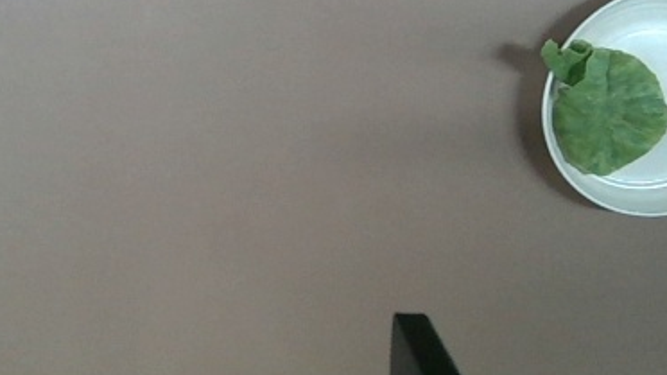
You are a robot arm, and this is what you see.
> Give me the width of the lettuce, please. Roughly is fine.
4 inches.
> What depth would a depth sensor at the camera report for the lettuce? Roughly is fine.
23 inches.
